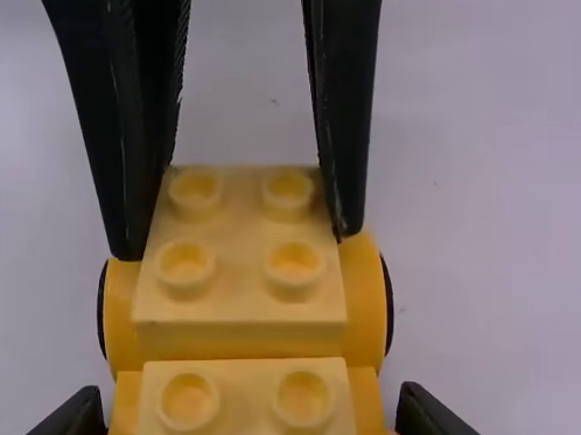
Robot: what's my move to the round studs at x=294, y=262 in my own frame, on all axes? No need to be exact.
1cm to the right, 4cm up and 0cm back.
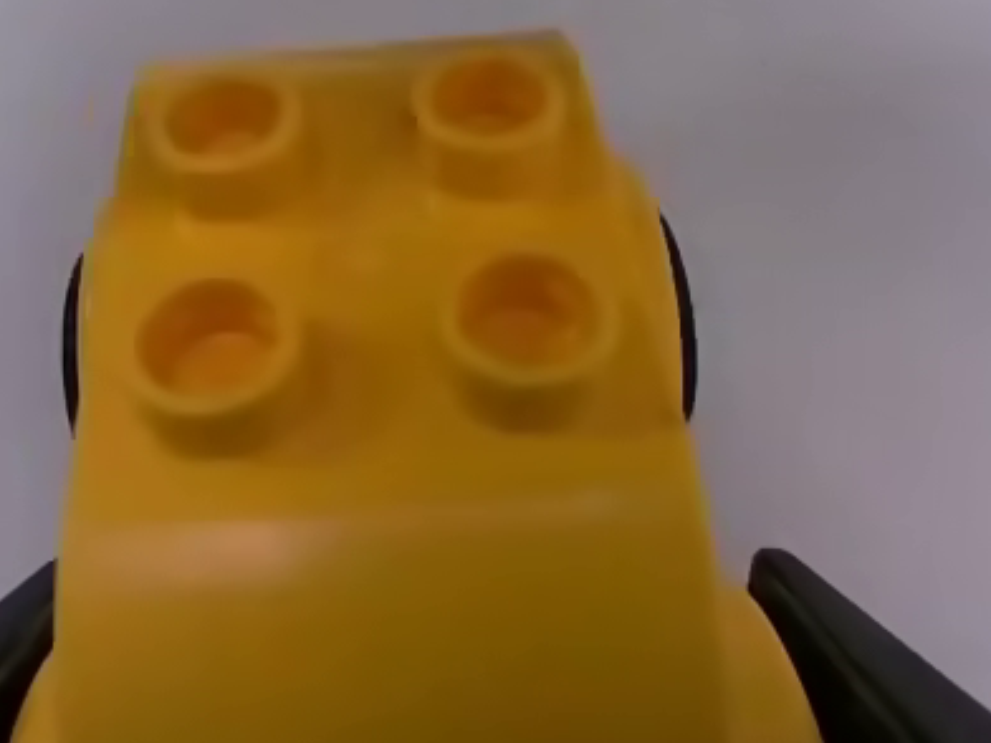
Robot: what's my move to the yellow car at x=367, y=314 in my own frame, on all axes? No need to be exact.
0cm to the left, 4cm up and 1cm back.
